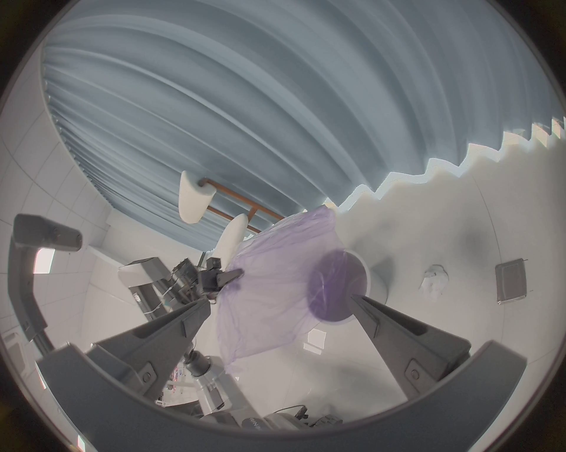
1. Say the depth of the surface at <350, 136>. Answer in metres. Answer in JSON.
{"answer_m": 0.490}
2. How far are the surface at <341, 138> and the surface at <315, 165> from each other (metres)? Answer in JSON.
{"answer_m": 0.185}
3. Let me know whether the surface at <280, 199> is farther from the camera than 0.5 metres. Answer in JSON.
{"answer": true}
